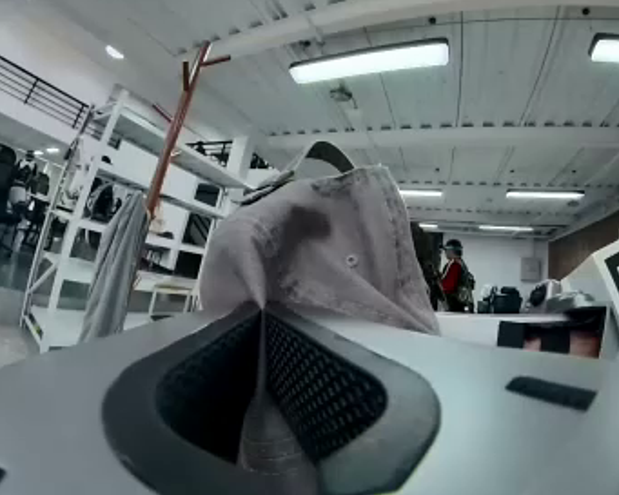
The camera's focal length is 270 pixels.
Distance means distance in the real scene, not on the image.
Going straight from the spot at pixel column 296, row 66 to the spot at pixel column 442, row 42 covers 3 ft.
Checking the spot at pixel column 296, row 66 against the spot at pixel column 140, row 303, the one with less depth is the spot at pixel column 296, row 66.
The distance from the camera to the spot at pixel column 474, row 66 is 6 ft.
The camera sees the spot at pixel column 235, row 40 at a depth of 6 ft.
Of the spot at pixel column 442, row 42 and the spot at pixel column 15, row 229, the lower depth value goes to the spot at pixel column 442, row 42.
